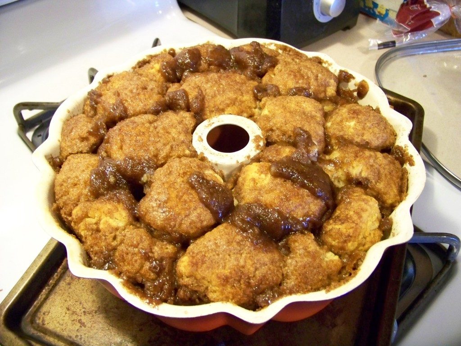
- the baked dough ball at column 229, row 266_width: 66 millimeters
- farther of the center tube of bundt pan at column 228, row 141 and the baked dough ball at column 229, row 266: The center tube of bundt pan
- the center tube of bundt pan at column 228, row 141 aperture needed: 52 millimeters
